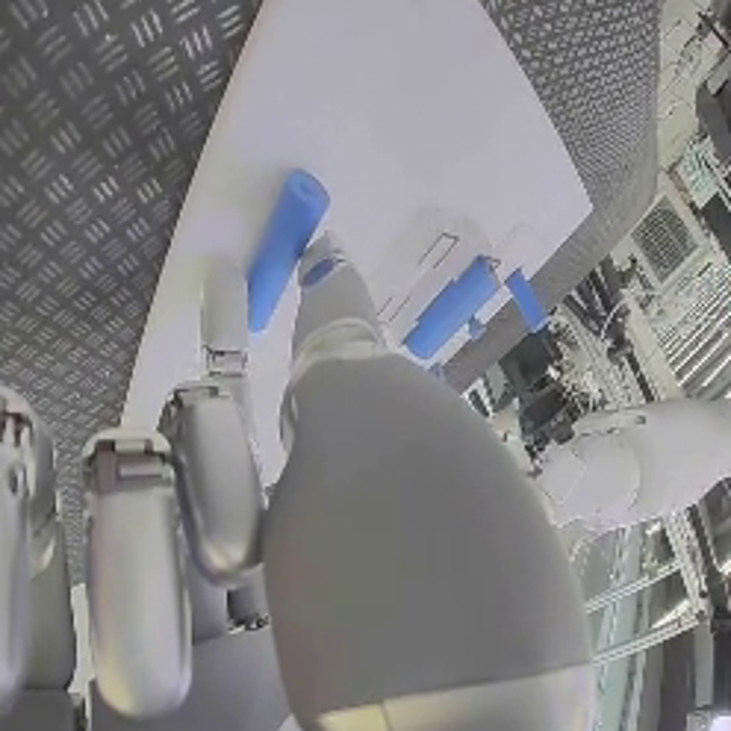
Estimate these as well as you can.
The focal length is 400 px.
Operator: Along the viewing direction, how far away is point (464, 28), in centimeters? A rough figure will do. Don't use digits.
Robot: twelve centimetres
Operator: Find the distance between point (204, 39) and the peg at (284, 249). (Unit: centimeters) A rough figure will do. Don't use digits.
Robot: six centimetres
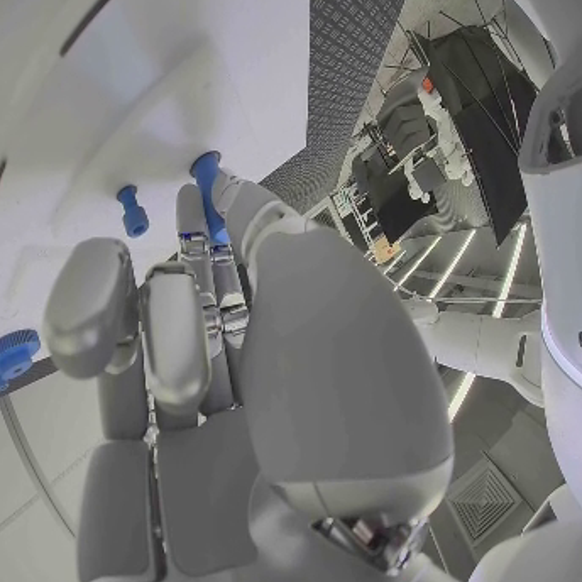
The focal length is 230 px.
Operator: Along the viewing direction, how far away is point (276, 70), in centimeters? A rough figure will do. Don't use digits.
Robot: ten centimetres
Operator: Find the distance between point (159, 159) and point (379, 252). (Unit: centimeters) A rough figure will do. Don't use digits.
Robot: three hundred forty-seven centimetres
